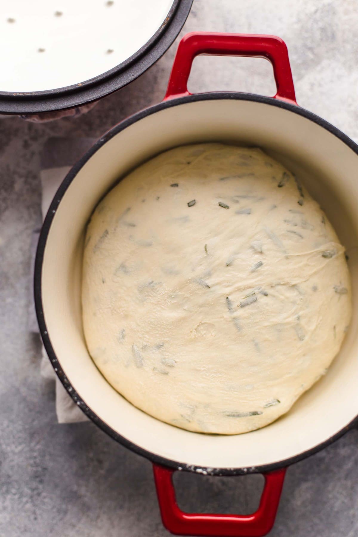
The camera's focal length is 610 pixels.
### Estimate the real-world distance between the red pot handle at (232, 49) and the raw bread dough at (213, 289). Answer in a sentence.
The distance separating the red pot handle at (232, 49) and the raw bread dough at (213, 289) is roughly 6.3 inches.

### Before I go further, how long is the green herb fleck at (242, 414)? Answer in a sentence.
In the real world, the longest dimension of the green herb fleck at (242, 414) is about 1.1 inches.

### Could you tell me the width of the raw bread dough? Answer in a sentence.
The physical width of the raw bread dough comes out to 7.5 inches.

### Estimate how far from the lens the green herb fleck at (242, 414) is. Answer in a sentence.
The range from the camera to the green herb fleck at (242, 414) is 17.2 inches.

